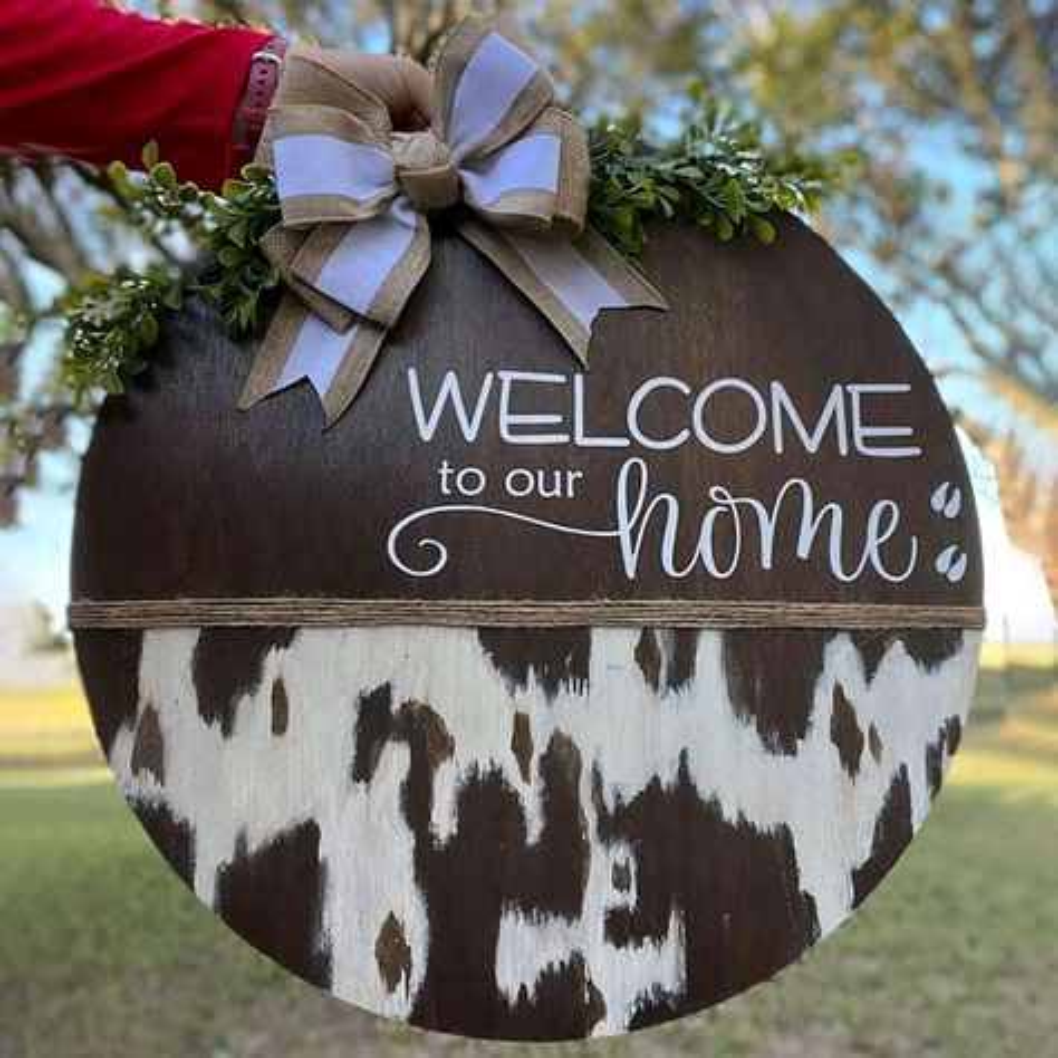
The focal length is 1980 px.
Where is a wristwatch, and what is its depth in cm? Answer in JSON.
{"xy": [255, 101], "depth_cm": 100.7}
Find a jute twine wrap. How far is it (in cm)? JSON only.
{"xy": [503, 612], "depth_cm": 98.1}
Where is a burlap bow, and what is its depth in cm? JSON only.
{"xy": [407, 181], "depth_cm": 98.5}
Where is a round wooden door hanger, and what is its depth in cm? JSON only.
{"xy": [541, 635], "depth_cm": 98.5}
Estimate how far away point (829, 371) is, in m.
1.019
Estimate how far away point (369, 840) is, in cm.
98.9
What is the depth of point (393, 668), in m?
0.983
